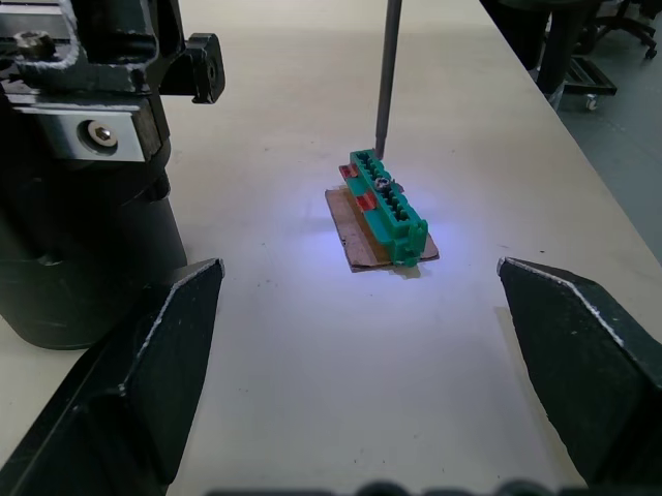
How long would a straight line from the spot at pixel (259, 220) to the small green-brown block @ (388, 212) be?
Approximately 4.6 centimeters.
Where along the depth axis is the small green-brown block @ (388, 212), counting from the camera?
Approximately 12.2 centimeters.
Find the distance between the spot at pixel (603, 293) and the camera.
Approximately 7.2 centimeters.
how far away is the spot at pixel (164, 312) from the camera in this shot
Approximately 6.8 centimeters.
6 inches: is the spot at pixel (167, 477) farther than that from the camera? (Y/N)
N.
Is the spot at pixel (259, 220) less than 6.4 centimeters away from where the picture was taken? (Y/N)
N.
